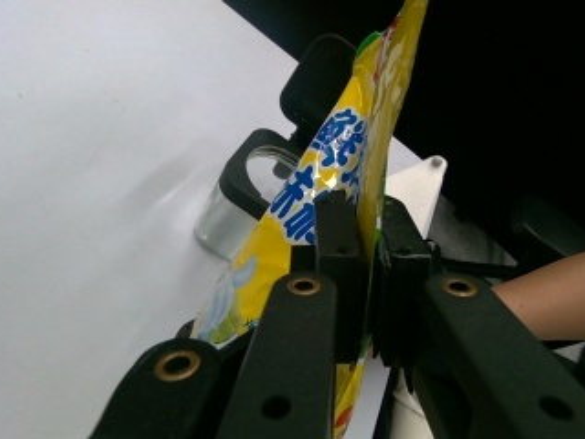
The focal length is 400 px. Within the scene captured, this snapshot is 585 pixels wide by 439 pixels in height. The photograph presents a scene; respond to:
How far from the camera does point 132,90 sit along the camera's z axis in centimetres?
37.7

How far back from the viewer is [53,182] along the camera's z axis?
0.296 metres

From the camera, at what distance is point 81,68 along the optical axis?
14.27 inches

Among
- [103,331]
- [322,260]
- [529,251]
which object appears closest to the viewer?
[322,260]

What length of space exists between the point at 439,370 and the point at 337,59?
0.822 feet

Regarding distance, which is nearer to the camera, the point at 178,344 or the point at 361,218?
the point at 178,344

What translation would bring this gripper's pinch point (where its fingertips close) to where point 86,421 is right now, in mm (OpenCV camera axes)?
(-132, 112, 119)

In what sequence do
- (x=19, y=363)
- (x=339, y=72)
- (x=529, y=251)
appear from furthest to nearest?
(x=529, y=251), (x=339, y=72), (x=19, y=363)

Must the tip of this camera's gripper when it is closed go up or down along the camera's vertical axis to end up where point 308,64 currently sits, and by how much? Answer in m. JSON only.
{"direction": "up", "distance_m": 0.114}

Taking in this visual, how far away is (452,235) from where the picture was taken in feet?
5.179

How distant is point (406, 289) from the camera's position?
7.9 centimetres

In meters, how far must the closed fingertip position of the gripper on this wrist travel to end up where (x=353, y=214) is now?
0.008

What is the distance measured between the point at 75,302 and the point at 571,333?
15.78 inches

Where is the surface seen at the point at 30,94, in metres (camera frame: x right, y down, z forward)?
(-0.208, -0.100, 0.326)

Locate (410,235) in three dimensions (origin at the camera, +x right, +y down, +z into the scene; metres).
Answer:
(0.026, 0.003, 0.086)

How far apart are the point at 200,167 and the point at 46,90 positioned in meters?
0.134

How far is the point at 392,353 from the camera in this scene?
0.084 metres

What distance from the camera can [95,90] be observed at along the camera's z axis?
35.7 cm

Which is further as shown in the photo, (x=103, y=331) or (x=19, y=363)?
(x=103, y=331)

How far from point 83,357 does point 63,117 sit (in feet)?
0.632

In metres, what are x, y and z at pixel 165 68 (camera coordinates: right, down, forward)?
(-0.129, -0.154, 0.412)

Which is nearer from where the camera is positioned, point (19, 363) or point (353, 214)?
point (353, 214)

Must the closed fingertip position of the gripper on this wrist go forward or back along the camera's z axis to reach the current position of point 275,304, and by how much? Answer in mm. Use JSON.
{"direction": "back", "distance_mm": 40}

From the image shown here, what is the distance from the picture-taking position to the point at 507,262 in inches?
61.00

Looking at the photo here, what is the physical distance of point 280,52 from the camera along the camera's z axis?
1.734 feet

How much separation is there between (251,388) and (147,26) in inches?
18.41

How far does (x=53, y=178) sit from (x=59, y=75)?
0.355ft
